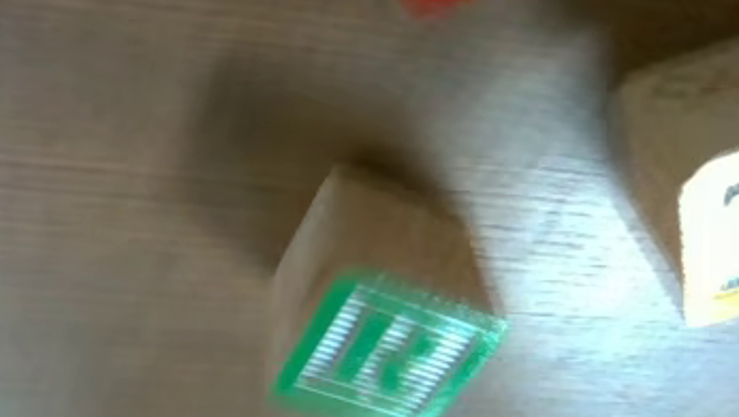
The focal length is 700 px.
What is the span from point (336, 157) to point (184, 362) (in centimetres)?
6.0

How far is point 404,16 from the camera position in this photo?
11.0 cm

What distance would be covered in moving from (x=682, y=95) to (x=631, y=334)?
66 mm

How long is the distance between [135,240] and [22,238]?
2.0cm

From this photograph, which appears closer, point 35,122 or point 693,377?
point 35,122

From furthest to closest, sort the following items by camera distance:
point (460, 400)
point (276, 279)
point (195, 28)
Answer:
point (460, 400), point (276, 279), point (195, 28)

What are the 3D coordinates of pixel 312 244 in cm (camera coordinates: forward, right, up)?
(11.8, -0.9, -0.6)

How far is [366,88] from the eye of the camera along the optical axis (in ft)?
0.381

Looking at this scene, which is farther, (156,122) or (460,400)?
(460,400)

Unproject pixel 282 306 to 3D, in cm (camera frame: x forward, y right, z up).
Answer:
(12.3, -1.5, -1.8)

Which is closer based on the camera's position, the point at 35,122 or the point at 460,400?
the point at 35,122

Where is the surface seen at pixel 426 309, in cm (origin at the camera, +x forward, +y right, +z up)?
(10.5, 0.9, -1.5)

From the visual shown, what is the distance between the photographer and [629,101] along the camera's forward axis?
11.5cm

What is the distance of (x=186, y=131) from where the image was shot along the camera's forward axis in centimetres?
11.8

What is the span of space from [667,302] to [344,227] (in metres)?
0.080

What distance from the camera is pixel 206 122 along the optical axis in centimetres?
11.8

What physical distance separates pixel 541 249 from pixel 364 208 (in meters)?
0.042

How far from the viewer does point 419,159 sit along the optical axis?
12.4cm

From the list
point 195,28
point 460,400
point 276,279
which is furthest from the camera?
point 460,400

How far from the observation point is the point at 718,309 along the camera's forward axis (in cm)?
10.7

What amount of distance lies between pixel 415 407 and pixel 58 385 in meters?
0.083

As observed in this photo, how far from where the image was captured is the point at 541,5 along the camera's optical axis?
4.33 inches

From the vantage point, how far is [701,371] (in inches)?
6.38
